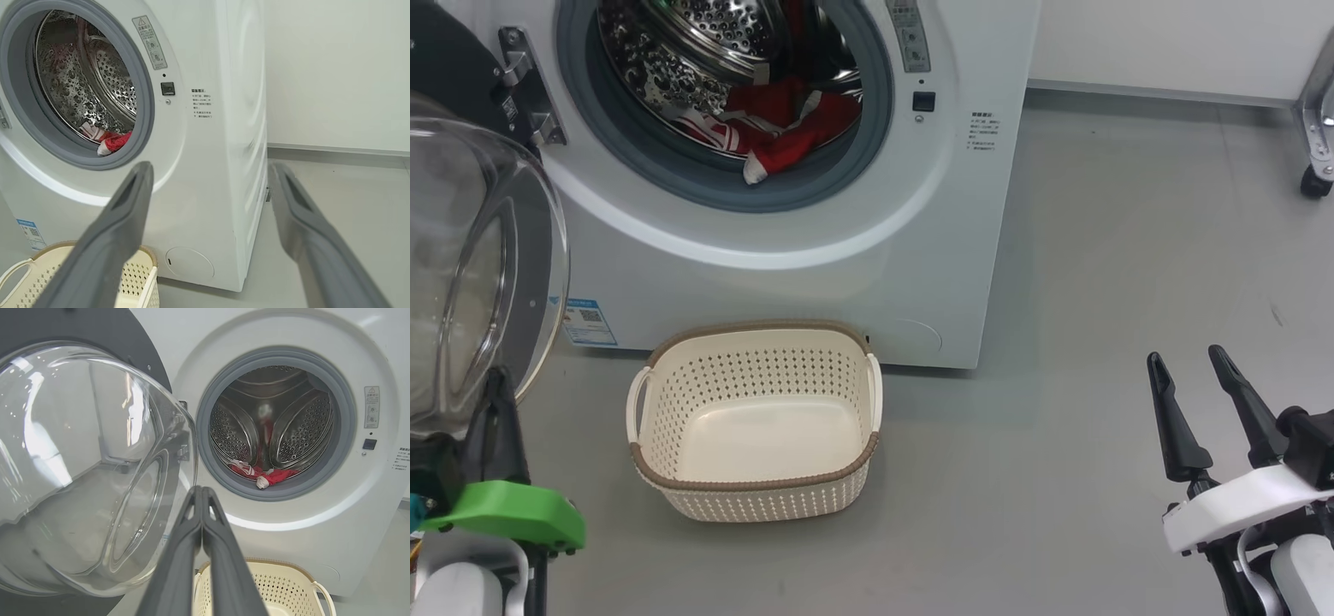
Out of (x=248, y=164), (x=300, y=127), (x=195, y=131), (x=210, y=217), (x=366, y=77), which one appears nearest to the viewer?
(x=195, y=131)

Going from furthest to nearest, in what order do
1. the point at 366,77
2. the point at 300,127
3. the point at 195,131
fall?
1. the point at 300,127
2. the point at 366,77
3. the point at 195,131

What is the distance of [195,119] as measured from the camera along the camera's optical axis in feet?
1.529

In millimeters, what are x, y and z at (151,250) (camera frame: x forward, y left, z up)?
(585, 109, -192)

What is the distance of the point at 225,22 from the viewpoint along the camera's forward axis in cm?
42.0

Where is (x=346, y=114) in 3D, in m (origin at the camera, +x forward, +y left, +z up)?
(0.994, -0.465, 0.133)

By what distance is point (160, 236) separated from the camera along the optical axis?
2.019 ft

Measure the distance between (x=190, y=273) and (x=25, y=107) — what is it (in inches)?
19.49

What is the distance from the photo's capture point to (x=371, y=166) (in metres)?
1.097

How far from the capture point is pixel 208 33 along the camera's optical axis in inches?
15.91

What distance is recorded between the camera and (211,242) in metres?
0.583

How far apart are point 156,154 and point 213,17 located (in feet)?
0.827

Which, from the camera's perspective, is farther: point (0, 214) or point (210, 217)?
point (0, 214)

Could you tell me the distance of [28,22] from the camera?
0.524 metres

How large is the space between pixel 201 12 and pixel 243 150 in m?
0.266

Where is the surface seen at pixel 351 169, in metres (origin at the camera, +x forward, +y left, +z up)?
(1.093, -0.534, -0.055)

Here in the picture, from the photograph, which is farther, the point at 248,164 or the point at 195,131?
the point at 248,164

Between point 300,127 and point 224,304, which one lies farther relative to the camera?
point 300,127

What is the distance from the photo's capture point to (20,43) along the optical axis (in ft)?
1.822

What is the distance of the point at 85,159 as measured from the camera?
0.610 m

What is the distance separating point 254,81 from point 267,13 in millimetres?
348

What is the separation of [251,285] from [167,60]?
0.526 m

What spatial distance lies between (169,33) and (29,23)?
0.299 m
